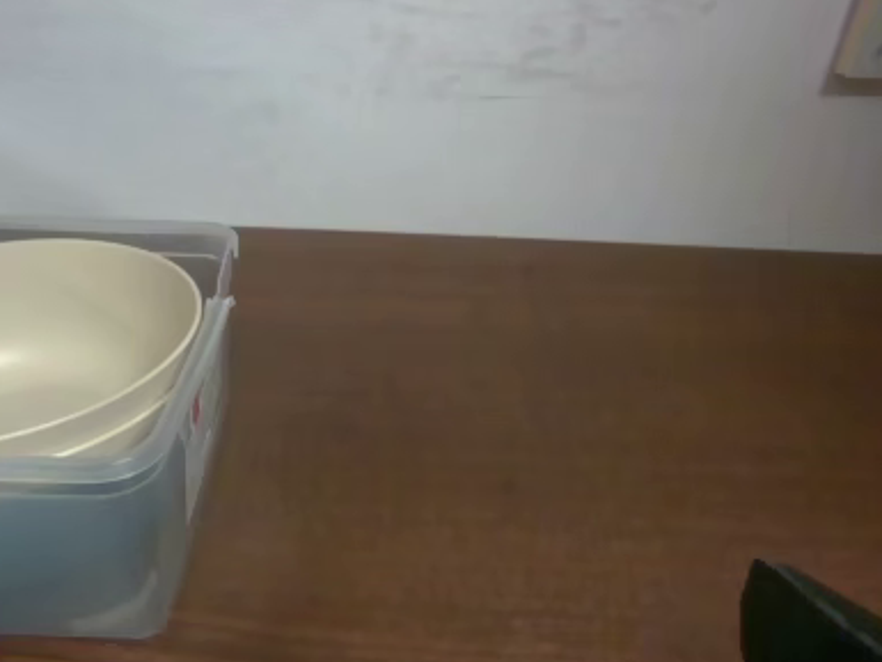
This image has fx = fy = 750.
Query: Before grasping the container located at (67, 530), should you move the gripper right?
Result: no
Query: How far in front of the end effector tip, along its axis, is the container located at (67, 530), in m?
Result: about 0.118 m
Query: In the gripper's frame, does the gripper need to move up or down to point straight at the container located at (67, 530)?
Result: down
